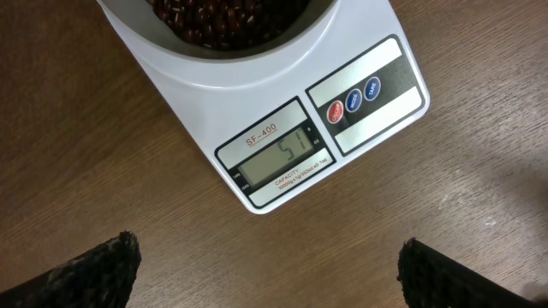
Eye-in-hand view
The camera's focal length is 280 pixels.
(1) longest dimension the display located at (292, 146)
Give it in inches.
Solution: Around 2.0 in long.
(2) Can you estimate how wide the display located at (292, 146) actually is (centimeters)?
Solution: roughly 1.7 cm
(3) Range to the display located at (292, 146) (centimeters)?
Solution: It's about 19.4 cm away.
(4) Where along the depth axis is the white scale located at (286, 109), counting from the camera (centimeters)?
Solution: Around 18.6 cm.
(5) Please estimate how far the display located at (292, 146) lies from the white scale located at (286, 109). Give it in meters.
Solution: Just about 0.026 m.
